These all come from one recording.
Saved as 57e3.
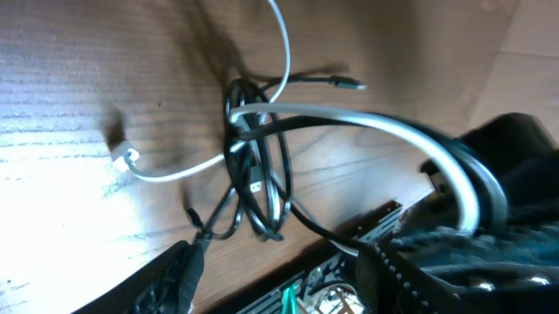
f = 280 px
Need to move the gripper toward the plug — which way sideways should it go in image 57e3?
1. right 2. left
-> 2. left
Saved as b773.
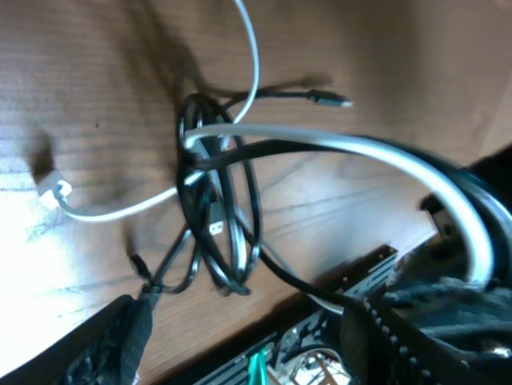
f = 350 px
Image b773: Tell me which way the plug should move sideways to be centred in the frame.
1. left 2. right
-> 2. right
